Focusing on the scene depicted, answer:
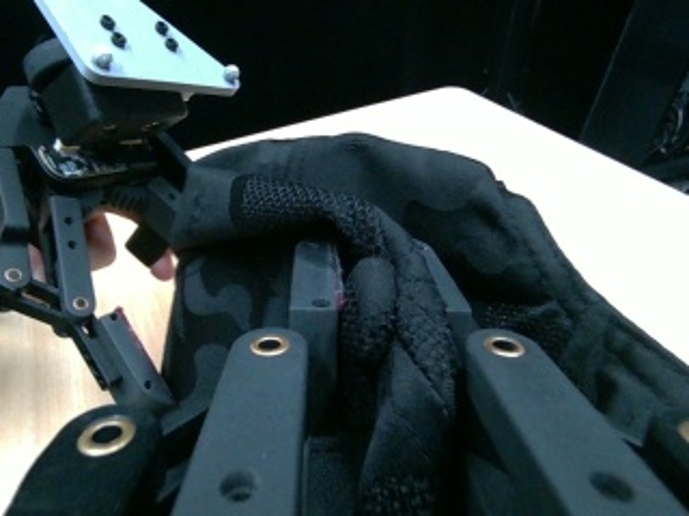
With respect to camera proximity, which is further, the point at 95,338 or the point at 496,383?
the point at 95,338

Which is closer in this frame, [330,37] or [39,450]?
[39,450]

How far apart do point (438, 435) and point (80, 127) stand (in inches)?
6.66

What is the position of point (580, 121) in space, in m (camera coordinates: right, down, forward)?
(0.629, -0.367, 1.275)

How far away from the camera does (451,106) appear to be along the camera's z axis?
1.999 feet

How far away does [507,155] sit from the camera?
0.506 metres

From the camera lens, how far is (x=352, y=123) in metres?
0.576

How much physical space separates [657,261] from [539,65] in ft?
2.863

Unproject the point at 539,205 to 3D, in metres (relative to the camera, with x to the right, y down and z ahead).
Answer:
(0.178, -0.048, 0.435)

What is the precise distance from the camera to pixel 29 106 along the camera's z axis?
18.6 cm

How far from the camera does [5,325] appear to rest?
0.328 metres

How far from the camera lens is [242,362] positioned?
0.067 meters

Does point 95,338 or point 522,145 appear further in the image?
point 522,145

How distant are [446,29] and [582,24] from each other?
311 mm

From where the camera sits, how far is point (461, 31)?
107.2 cm

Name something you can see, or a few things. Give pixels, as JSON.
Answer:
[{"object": "camouflage-patterned shell", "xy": [513, 248]}, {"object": "thick mesh strap", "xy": [373, 291]}]

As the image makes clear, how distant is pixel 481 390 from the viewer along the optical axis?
0.067 m

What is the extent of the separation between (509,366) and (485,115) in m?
0.575
